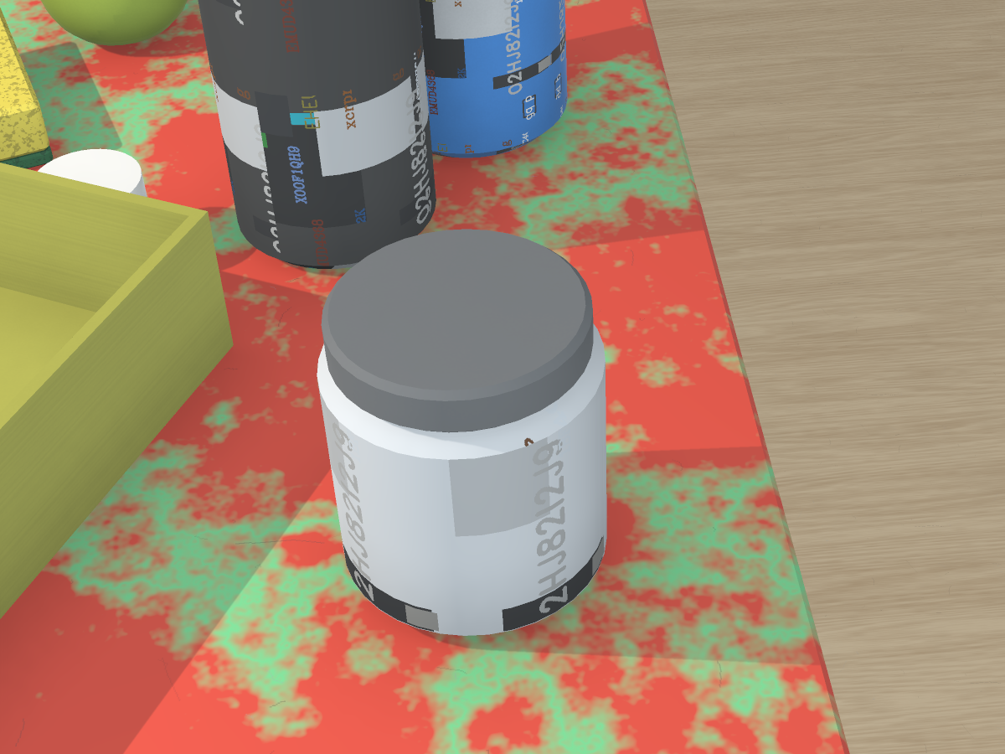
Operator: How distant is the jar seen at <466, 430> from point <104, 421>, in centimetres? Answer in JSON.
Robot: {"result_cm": 15.4}
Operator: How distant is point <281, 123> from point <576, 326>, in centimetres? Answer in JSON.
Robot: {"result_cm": 18.6}
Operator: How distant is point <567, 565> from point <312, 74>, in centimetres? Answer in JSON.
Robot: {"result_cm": 20.1}
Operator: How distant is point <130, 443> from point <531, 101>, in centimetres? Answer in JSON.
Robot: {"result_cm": 22.5}
